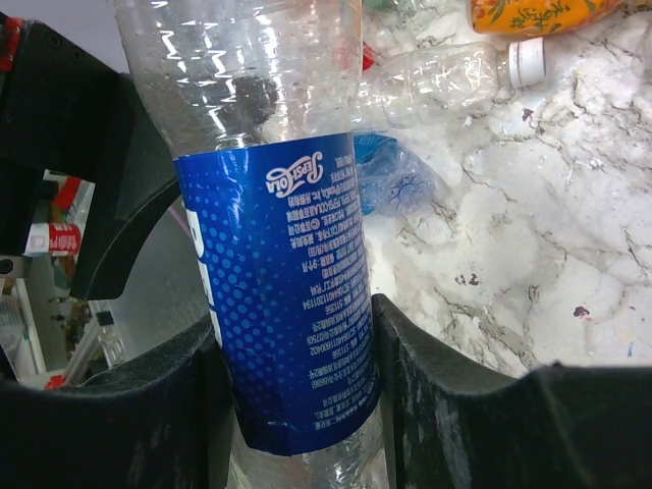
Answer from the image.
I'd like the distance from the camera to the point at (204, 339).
roughly 98 millimeters
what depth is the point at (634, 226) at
roughly 262 millimeters
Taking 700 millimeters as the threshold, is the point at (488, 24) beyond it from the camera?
no
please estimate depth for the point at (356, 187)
roughly 98 millimeters
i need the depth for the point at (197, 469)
roughly 82 millimeters
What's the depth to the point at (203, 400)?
roughly 87 millimeters
